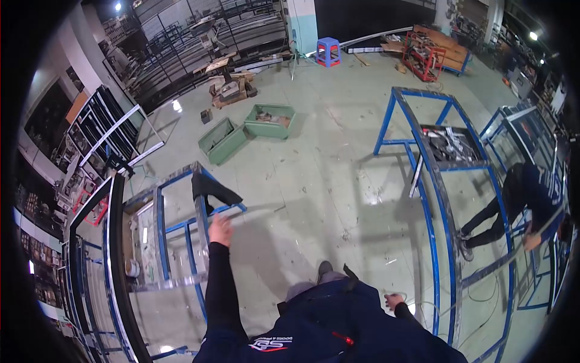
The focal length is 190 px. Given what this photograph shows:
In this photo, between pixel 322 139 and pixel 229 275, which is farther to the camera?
pixel 322 139

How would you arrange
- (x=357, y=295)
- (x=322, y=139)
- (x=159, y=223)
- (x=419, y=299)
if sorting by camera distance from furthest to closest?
1. (x=322, y=139)
2. (x=419, y=299)
3. (x=159, y=223)
4. (x=357, y=295)

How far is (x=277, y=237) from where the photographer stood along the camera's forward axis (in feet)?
4.964

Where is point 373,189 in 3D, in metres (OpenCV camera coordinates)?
(0.666, 0.068, 1.581)

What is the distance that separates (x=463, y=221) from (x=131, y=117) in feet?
18.275

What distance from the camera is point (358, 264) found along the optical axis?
1314 millimetres

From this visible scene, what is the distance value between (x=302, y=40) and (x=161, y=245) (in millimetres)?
3382

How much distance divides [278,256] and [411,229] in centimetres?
116.8

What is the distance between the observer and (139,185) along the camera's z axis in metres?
1.917

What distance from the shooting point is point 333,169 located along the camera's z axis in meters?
1.725

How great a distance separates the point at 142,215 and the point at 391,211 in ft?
6.485

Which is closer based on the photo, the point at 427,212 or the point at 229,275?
the point at 229,275

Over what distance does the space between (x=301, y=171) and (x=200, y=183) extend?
40.98 inches

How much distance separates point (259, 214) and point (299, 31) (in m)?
2.988

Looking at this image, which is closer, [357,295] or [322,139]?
[357,295]

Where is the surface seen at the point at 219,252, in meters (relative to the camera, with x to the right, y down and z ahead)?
(-0.241, 0.213, 0.495)

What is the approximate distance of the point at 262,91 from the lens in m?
2.447

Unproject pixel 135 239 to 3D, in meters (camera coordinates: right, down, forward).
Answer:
(-1.130, 0.399, 0.862)

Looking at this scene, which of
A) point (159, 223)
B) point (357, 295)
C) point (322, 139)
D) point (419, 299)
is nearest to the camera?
point (357, 295)

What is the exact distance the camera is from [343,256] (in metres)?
1.363

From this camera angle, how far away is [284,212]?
160.7 centimetres

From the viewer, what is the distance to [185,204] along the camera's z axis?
1.797 metres

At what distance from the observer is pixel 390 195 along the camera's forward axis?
1528mm
